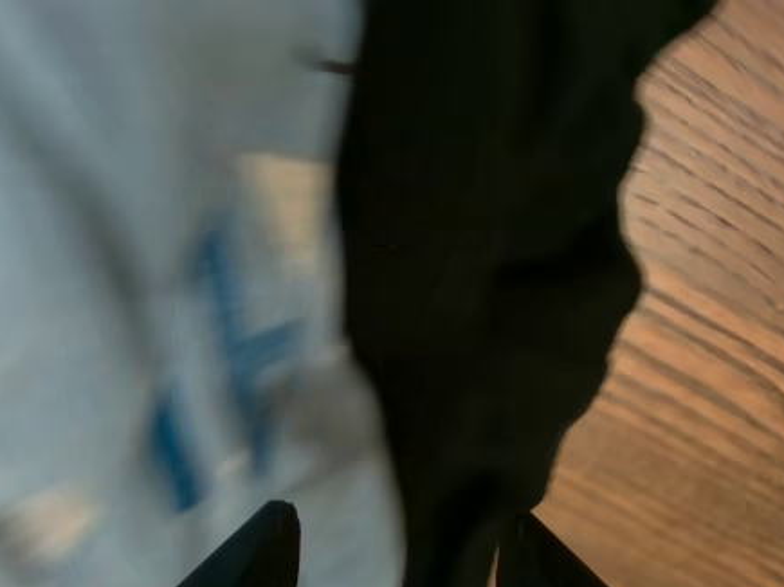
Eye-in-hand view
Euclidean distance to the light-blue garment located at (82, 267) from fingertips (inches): 2.7
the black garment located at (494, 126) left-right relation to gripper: right
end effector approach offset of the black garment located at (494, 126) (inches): 1.7
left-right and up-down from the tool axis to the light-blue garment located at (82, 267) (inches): left by 2.1 / up by 1.5
